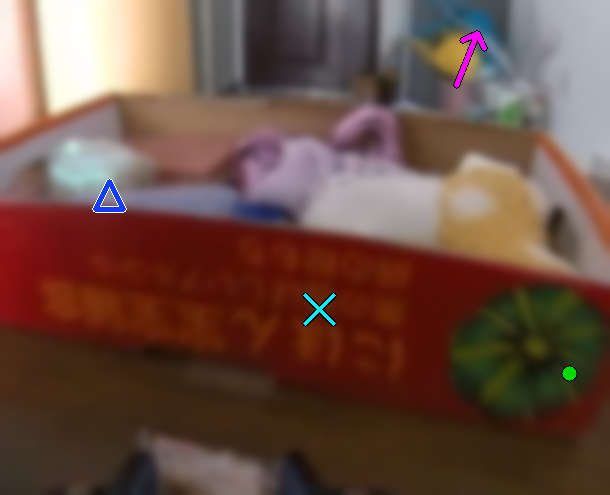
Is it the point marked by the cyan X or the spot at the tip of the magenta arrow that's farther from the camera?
the spot at the tip of the magenta arrow
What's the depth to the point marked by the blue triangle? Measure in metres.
0.285m
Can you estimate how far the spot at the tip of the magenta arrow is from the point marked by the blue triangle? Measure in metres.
2.210m
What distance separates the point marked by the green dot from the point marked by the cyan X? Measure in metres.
0.094m
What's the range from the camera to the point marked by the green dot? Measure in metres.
0.179m
